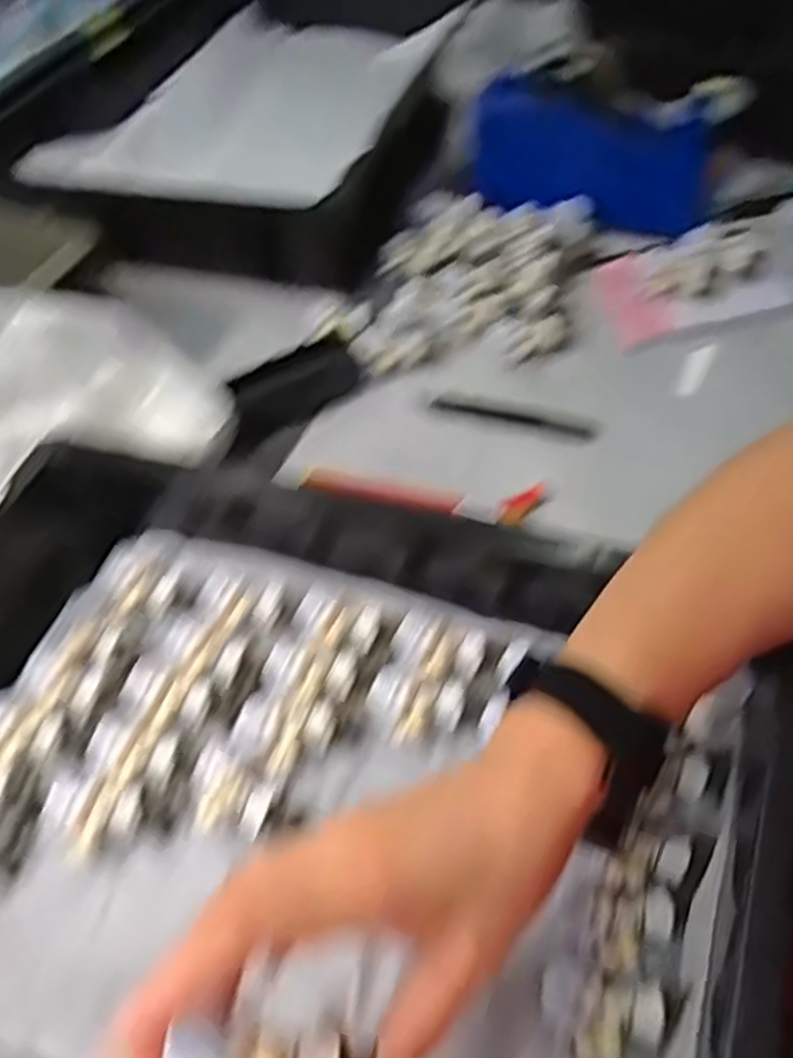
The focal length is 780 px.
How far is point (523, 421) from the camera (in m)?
0.582
